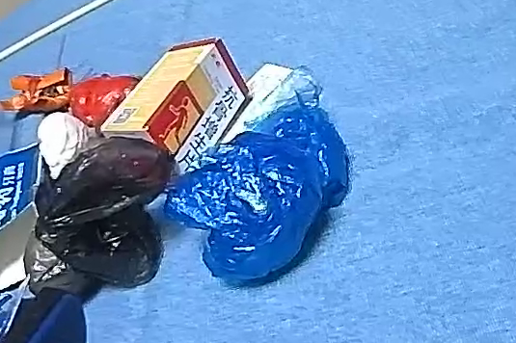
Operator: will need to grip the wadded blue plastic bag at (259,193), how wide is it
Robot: 2.3 in
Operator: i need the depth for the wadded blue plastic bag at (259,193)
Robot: 10.9 in
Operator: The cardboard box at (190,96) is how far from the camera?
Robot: 13.6 in
